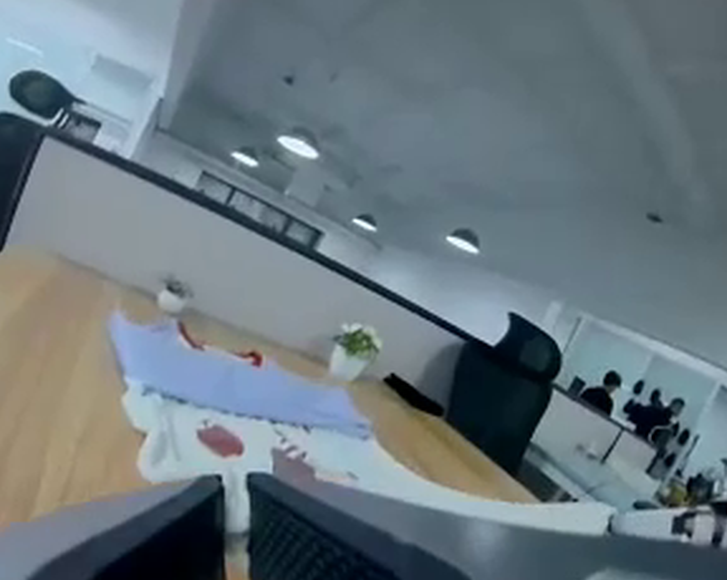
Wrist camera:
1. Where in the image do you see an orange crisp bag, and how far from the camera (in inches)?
This image doesn't seem to have an orange crisp bag in it.
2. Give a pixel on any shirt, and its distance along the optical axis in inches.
<238, 407>, 20 in
